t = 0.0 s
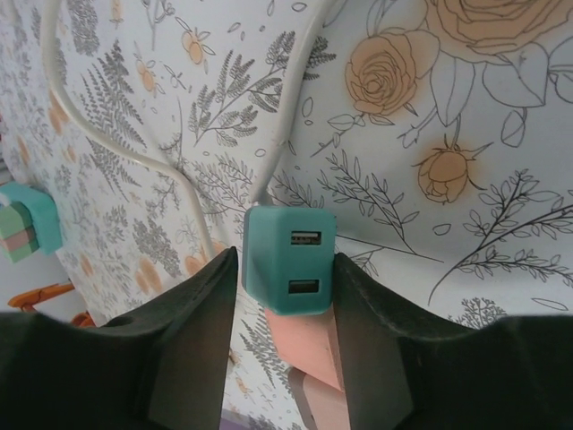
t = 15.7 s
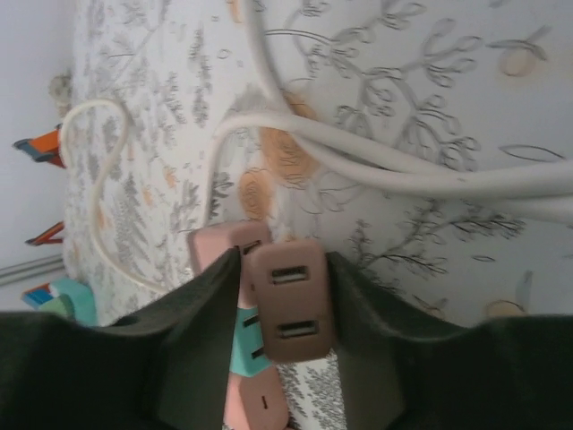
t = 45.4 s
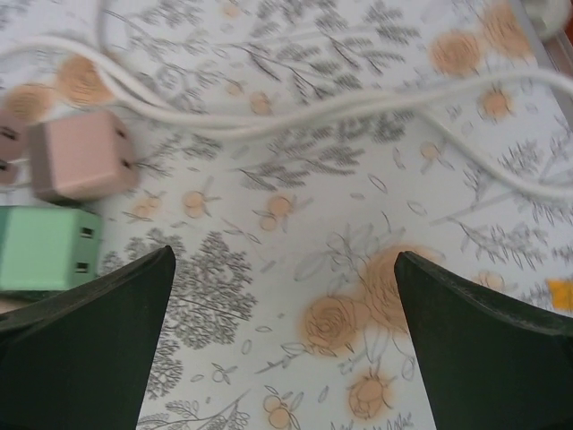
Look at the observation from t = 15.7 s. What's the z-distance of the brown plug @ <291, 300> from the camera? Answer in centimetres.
Its depth is about 12.4 cm.
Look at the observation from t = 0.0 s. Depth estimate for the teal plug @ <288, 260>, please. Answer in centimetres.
Estimated at 12.8 cm.
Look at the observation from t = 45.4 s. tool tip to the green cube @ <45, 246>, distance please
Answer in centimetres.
The gap is 11.5 cm.
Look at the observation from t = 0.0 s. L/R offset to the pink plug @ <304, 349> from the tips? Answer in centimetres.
About 1.0 cm right, I think.
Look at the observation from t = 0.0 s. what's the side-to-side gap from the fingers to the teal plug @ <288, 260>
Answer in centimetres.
About 0.2 cm right, I think.
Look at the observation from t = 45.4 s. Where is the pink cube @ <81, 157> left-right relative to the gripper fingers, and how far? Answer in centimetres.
That's 10.1 cm left.
